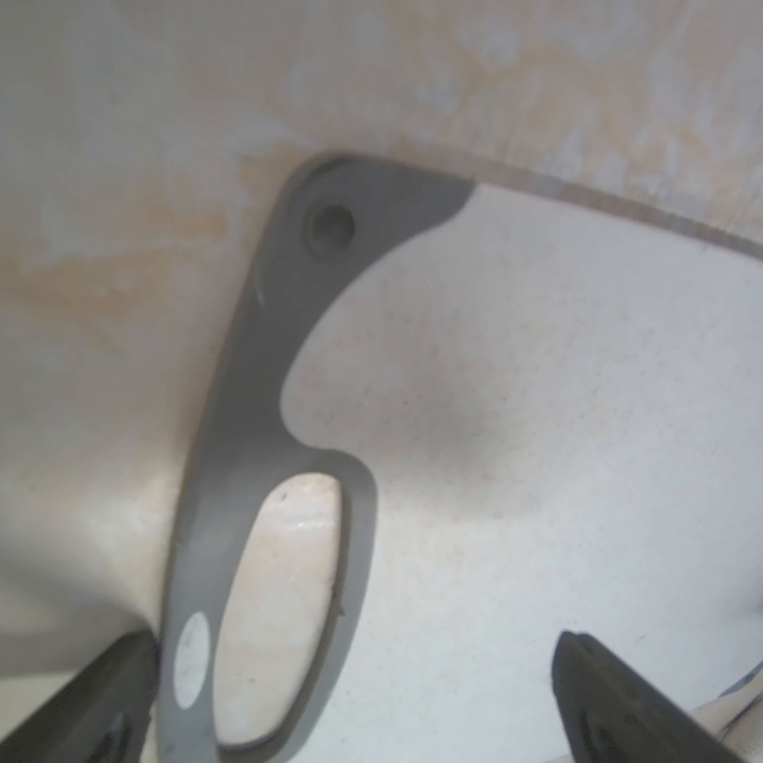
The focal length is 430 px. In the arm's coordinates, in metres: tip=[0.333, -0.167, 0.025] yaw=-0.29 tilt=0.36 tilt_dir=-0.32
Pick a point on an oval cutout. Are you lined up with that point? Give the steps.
Oval cutout: pixel (274, 615)
Spot straight below the gripper: (326, 607)
Offset right in the image ≈ -0.012 m
Offset up in the image ≈ 0.003 m
Image right, in the arm's axes = (cos(yaw), sin(yaw)) = (cos(-0.29), sin(-0.29)) = (0.958, -0.286)
Image up, in the arm's axes = (-sin(yaw), cos(yaw)) = (0.286, 0.958)
Move = offset right × image right + offset up × image up = -0.012 × (0.958, -0.286) + 0.003 × (0.286, 0.958) = (-0.011, 0.006) m
New position = tip + move = (0.333, -0.167) + (-0.011, 0.006) = (0.322, -0.161) m
Length of the move = √((-0.011)² + 0.006²) = 0.013 m
Lined up (within 0.02 m)? 0.013 < 0.02, so yes
